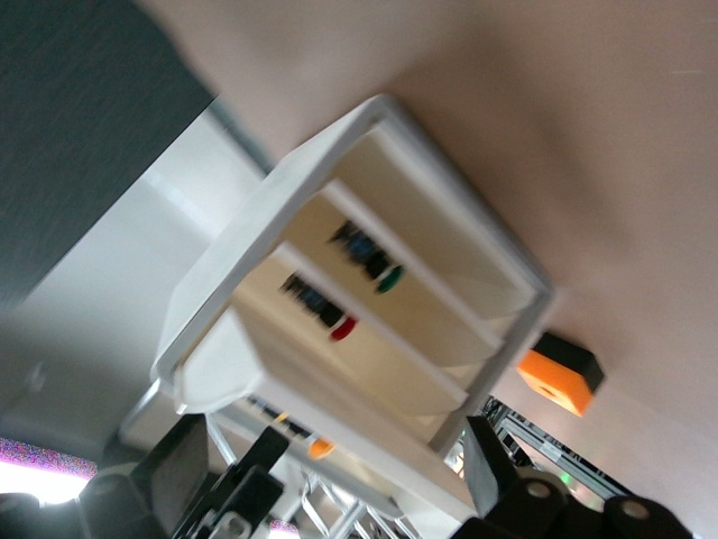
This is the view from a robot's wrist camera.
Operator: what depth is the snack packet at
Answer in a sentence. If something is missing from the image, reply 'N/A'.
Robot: N/A
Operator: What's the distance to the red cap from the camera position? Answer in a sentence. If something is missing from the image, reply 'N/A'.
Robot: Along the camera's viewing axis, the red cap is 16.9 inches out.
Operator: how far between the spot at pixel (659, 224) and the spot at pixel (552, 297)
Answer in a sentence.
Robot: Measured in 3D, the distance from the spot at pixel (659, 224) to the spot at pixel (552, 297) is 7.4 inches.
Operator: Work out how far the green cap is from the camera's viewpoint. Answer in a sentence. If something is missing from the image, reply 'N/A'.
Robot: The green cap is at a depth of 17.3 inches.
